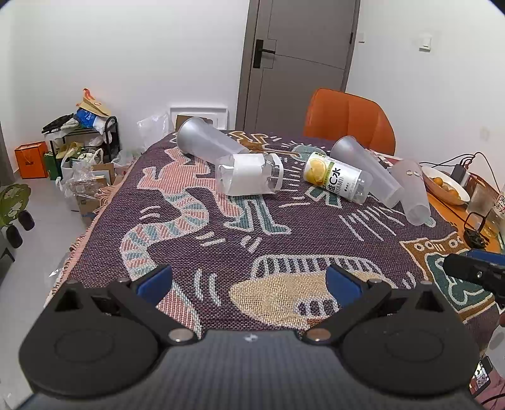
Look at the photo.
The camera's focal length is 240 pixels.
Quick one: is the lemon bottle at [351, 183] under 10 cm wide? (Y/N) Y
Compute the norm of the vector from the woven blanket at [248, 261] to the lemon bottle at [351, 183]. approximately 23.8 cm
